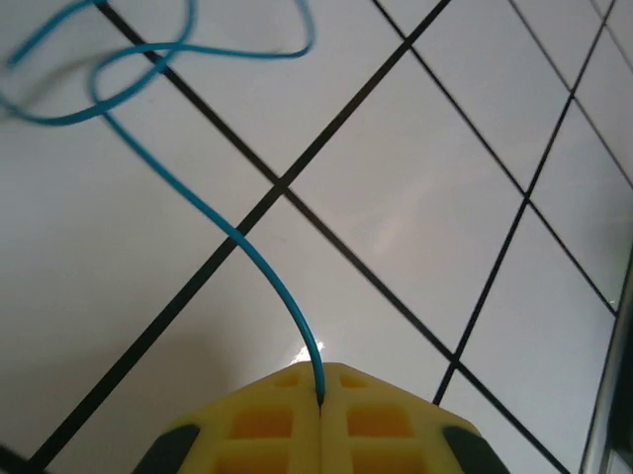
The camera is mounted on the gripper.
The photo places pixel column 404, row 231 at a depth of 0.157 meters.
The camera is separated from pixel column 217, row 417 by 0.067 meters.
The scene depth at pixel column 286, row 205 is 0.132 meters.
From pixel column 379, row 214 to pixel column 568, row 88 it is 0.188 meters.
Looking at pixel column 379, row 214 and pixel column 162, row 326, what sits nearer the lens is pixel column 162, row 326.
